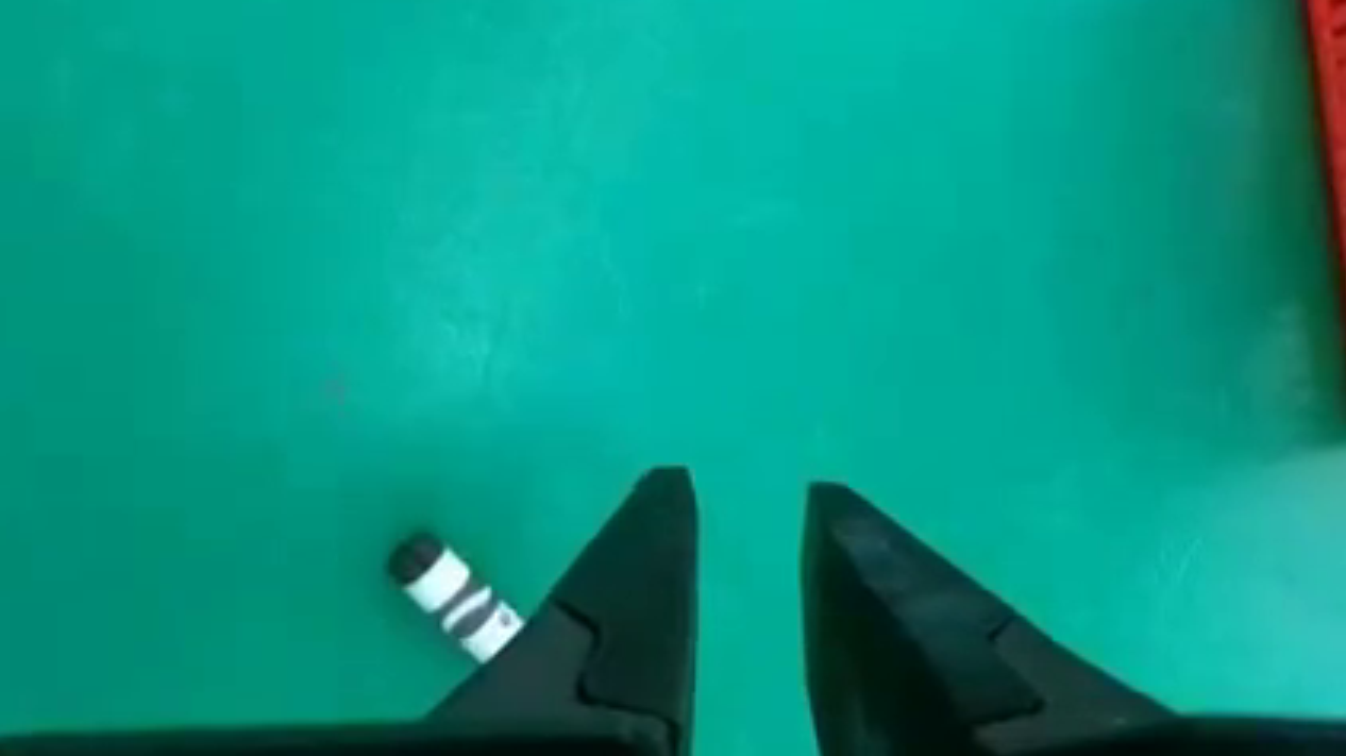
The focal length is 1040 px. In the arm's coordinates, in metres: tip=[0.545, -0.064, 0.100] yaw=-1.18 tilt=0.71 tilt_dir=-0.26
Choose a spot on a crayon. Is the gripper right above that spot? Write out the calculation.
Crayon: pixel (460, 607)
Going straight down, the gripper lands at: (475, 537)
Error right in the image ≈ -0.004 m
Error up in the image ≈ -0.012 m
Image right, in the arm's axes = (cos(yaw), sin(yaw)) = (cos(-1.18), sin(-1.18)) = (0.381, -0.925)
Image up, in the arm's axes = (-sin(yaw), cos(yaw)) = (0.925, 0.381)
Move = error right × image right + error up × image up = -0.004 × (0.381, -0.925) + (-0.012) × (0.925, 0.381) = (-0.013, -0.001) m
Target = tip + move = (0.545, -0.064) + (-0.013, -0.001) = (0.532, -0.065) m
Length of the move = √((-0.013)² + (-0.001)²) = 0.013 m
Lined up (within 0.02 m)? 0.013 < 0.02, so yes
